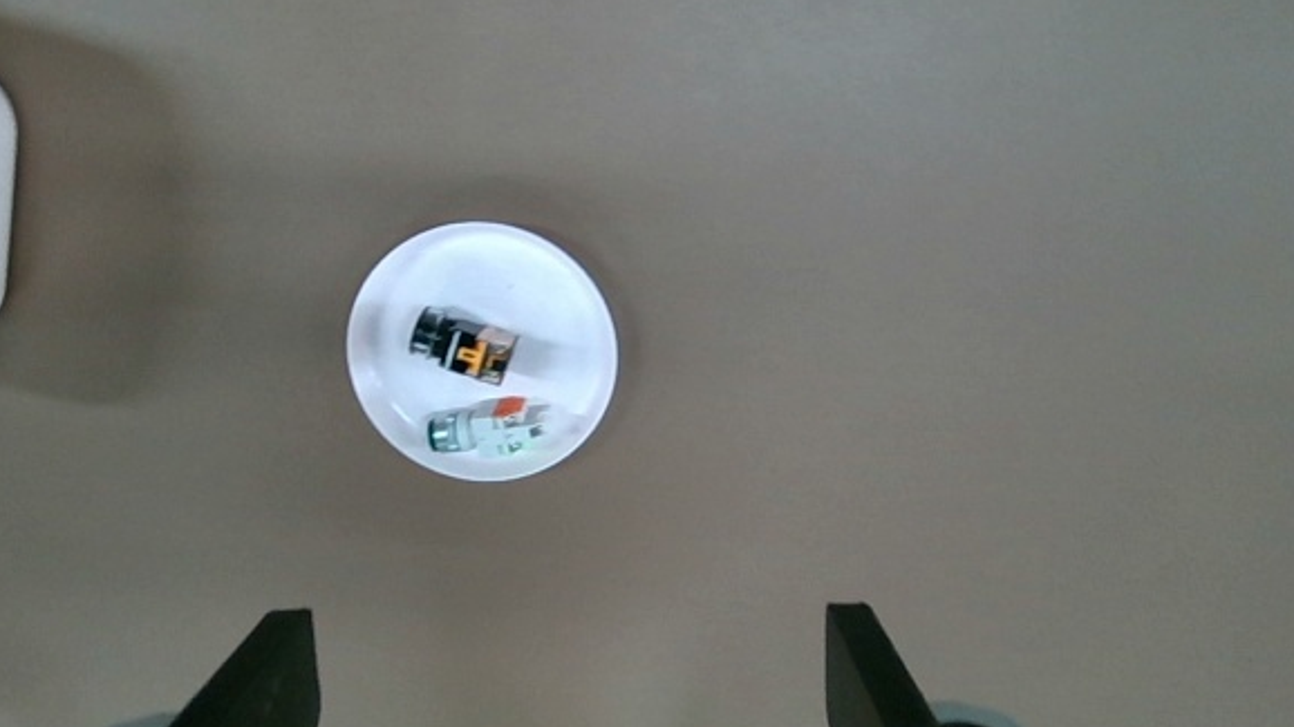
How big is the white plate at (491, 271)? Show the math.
Actual span: about 18.4 cm
Opposite edges: (348, 351), (616, 351)
Apparent span = 616 - 348 = 268 px
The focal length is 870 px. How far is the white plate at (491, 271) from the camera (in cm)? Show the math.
Depth = focal length * actual span / apparent span = 870 * 18.4 / 268 = 59.7 cm
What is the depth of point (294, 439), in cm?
63.0
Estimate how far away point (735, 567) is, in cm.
63.9
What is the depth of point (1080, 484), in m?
0.612
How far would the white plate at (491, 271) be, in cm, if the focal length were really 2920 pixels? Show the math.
Depth = focal length * actual span / apparent span = 2920 * 18.4 / 268 = 200.5 cm
